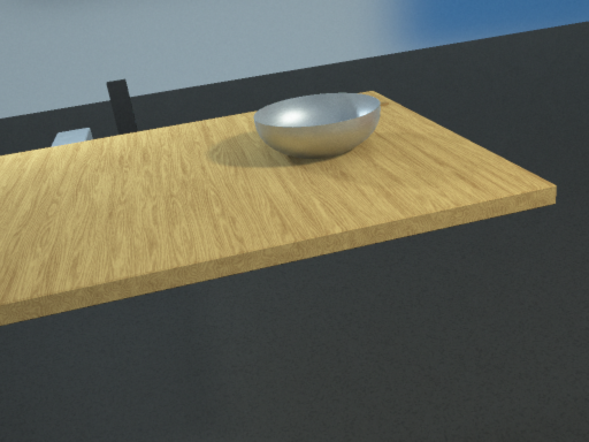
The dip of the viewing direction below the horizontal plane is 24°.
